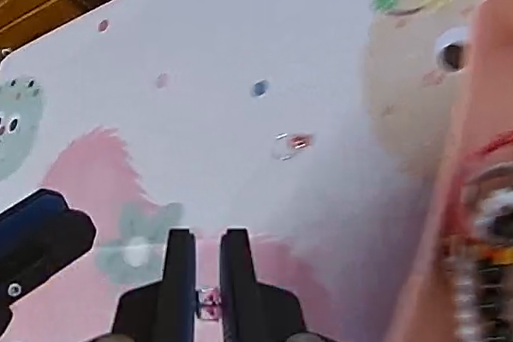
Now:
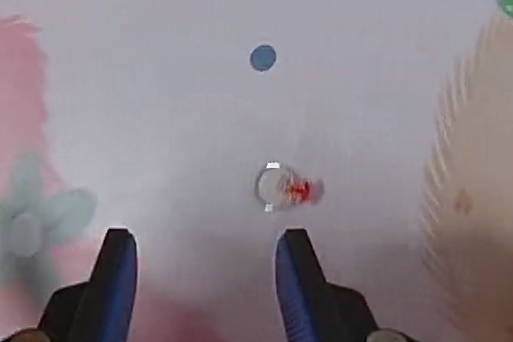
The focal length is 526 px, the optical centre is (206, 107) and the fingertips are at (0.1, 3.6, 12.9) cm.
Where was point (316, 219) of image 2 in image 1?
[312, 154]
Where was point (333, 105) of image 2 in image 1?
[304, 94]
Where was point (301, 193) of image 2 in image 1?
[300, 143]
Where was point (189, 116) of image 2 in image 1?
[226, 135]
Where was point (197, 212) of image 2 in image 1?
[245, 181]
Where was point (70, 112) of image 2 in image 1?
[151, 167]
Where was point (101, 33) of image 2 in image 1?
[159, 115]
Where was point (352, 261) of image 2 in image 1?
[342, 166]
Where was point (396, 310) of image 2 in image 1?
[375, 179]
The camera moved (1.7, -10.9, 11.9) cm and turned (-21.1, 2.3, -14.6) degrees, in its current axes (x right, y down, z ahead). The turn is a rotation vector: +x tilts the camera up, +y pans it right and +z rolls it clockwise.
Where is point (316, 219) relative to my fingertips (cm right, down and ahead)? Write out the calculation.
In image 1: (312, 154)
Lens distortion: small
Corrected for the turn = (312, 154) rotated by (21.1, -2.3, 14.6) degrees = (302, -18)
Disparity in y = -18 - 219 = -237 px
Pixels from centre = -18 - 107 = -125 px
Depth = (focal length × move down - pixels from centre × move ahead) / disparity = (526 × (-10.9) - (-125) × 11.9) / (-237) = (-5733.4 - (-1487.5)) / (-237) = -4245.9 / (-237) = 17.9 cm
Right of the camera ≈ 3.9 cm
Down from the camera ≈ 3.9 cm
Offset = (right, down, depth) - fingertips = (3.9, 3.9, 17.9) - (0.1, 3.6, 12.9) = (3.8, 0.3, 5.0) cm
Would the fingertips close on that exact spot? no
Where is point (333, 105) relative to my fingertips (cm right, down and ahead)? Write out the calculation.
In image 1: (304, 94)
Lens distortion: small
Corrected for the turn = (304, 94) rotated by (21.1, -2.3, 14.6) degrees = (314, -83)
Disparity in y = -83 - 105 = -188 px
Pixels from centre = -83 - 107 = -190 px
Depth = (focal length × move down - pixels from centre × move ahead) / disparity = (526 × (-10.9) - (-190) × 11.9) / (-188) = (-5733.4 - (-2261)) / (-188) = -3472.4 / (-188) = 18.5 cm
Right of the camera = (x - centre x) × depth / focal length = (333 - 206) × 18.5 / 526 = 4.5 cm
Down from the camera = (y - centre y) × depth / focal length = (105 - 107) × 18.5 / 526 = -0.1 cm
Offset = (right, down, depth) - fingertips = (4.5, -0.1, 18.5) - (0.1, 3.6, 12.9) = (4.4, -3.7, 5.6) cm
Would the fingertips close on that exact spot? no
